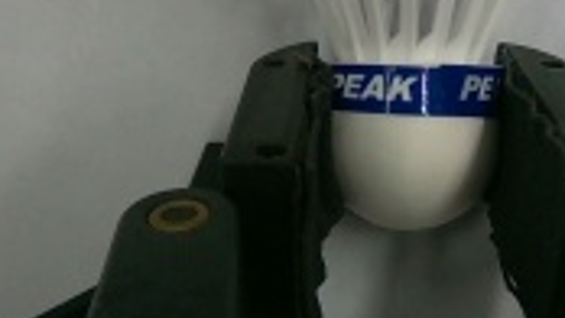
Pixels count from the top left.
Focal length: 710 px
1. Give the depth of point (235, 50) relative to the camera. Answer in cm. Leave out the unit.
11.6
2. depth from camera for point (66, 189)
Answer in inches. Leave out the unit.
4.5
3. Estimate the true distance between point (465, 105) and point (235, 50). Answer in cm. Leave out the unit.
4.4
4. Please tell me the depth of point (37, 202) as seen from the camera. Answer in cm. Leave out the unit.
11.5
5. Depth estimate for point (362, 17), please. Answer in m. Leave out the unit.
0.086
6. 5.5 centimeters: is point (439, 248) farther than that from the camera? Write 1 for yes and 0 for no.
1
